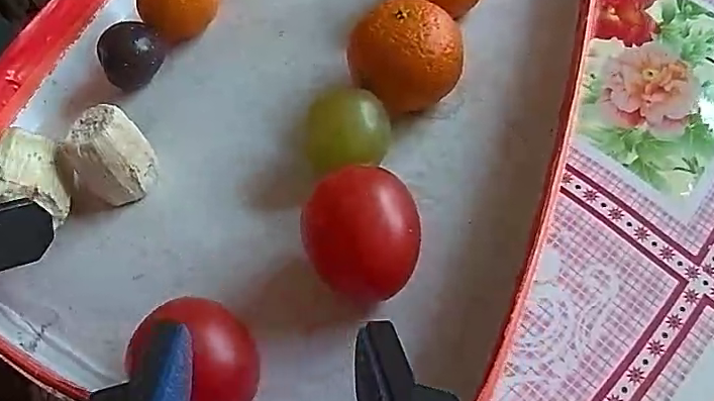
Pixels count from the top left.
Question: Image question: is the tray at (220, 117) up or down from the red tomato at (361, 217)?
Answer: Up

Question: Tell me whether the tray at (220, 117) has to head closer to the camera or farther from the camera to reach the red tomato at (361, 217).
Answer: Closer

Question: Determine if the red tomato at (361, 217) sits right or left of the tray at (220, 117) in the picture.
Answer: Right

Question: Is the red tomato at (361, 217) too wide for the jaws at an opening of 2 inches?
Answer: No

